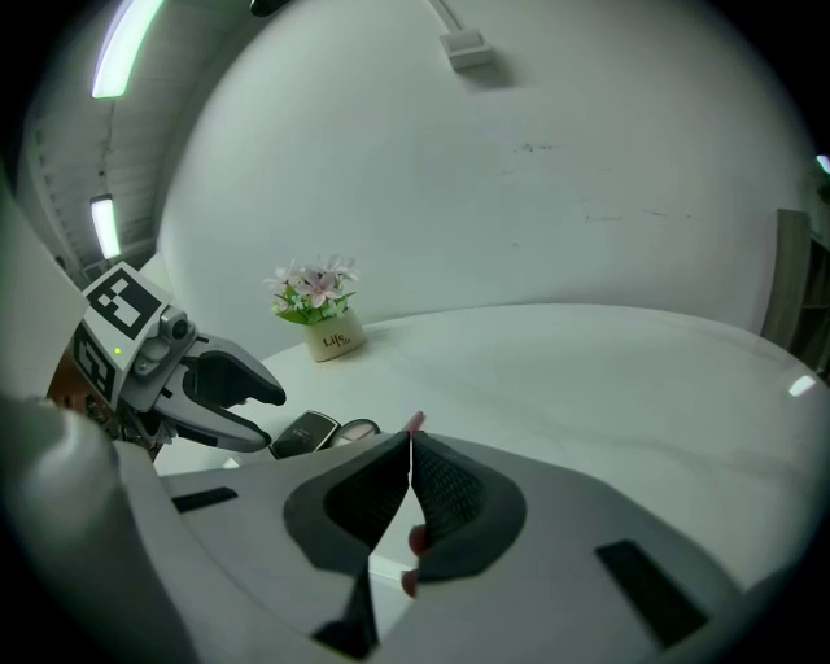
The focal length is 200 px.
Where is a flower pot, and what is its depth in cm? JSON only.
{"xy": [332, 337], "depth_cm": 35.6}
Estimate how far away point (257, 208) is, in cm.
49.3
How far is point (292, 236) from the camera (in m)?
0.505
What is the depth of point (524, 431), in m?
0.145
